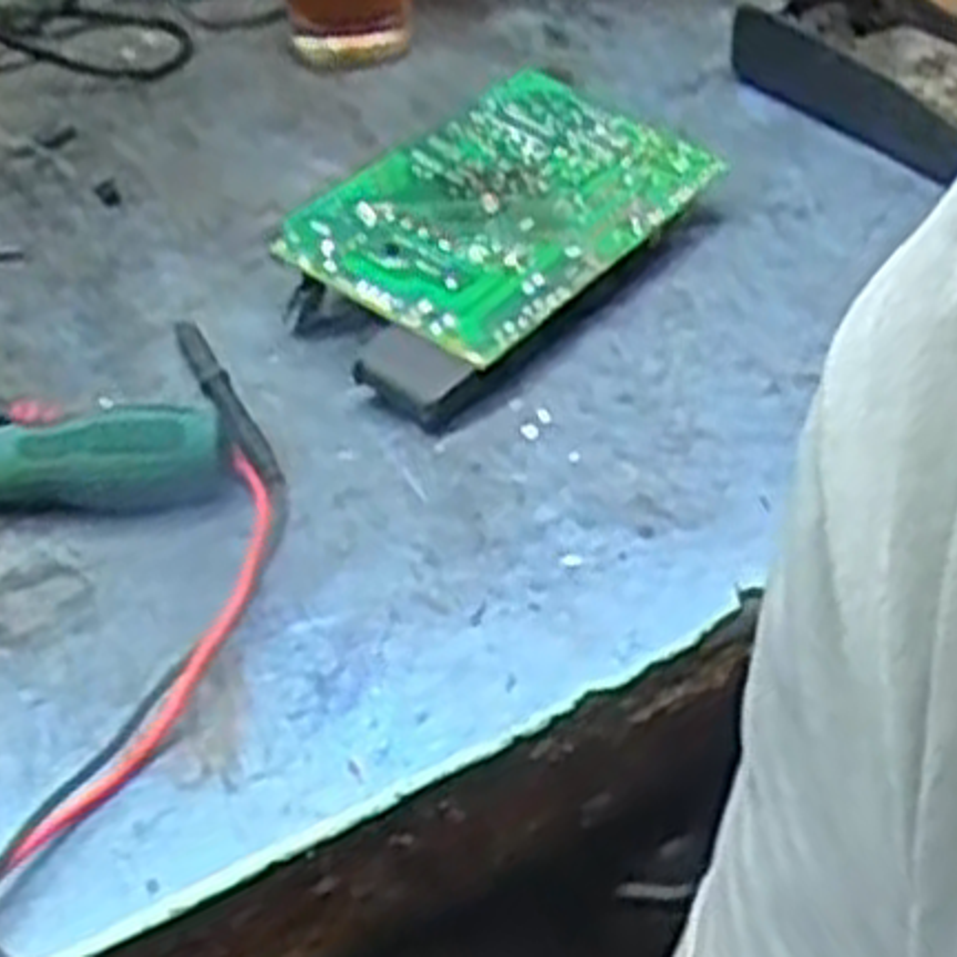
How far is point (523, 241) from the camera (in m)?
0.590
